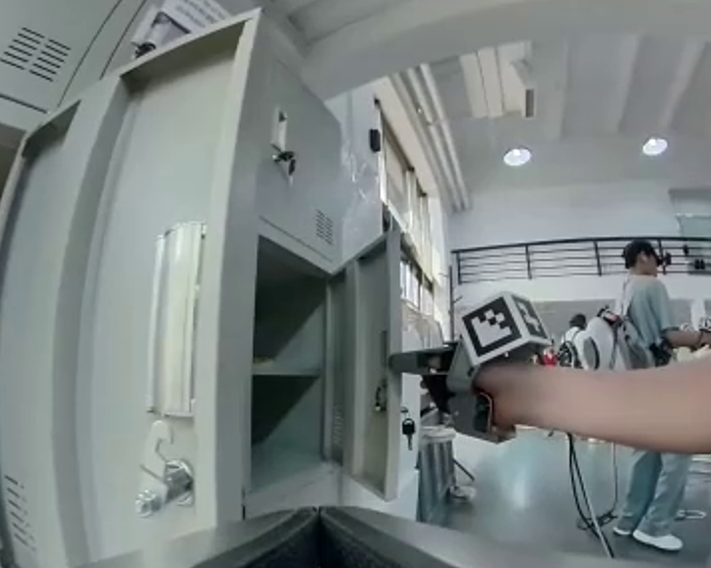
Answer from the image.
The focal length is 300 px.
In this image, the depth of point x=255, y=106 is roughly 5.8 in.
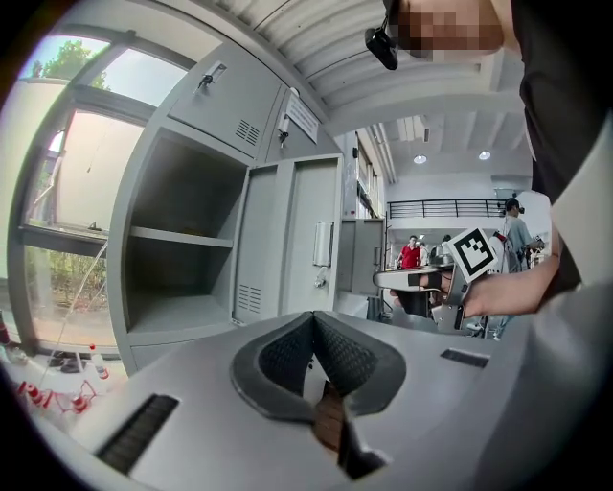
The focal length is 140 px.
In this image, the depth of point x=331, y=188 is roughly 11.6 in.
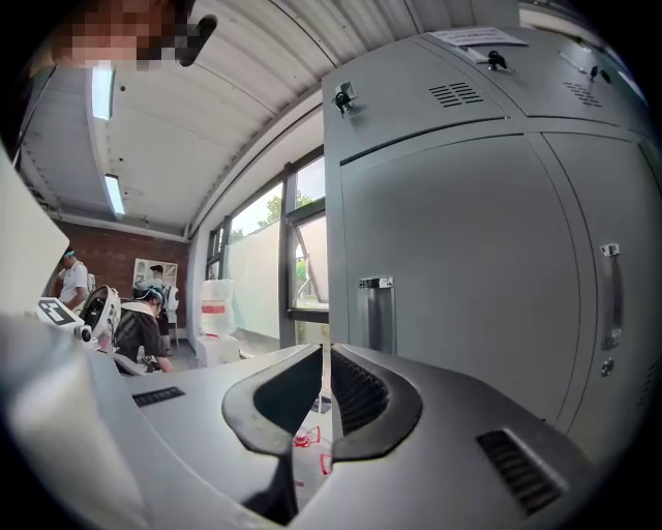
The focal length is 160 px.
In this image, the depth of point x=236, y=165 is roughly 60.1 in.
